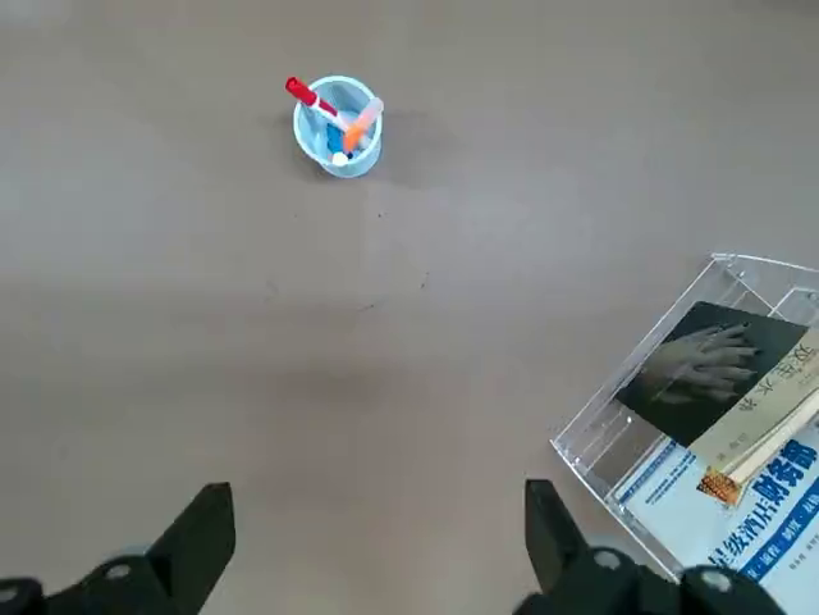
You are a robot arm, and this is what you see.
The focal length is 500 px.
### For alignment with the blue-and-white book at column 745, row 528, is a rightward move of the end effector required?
Yes.

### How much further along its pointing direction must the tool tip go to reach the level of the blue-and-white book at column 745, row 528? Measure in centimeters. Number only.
25.8

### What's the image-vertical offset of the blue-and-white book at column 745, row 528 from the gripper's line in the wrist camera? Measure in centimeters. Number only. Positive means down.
16.8

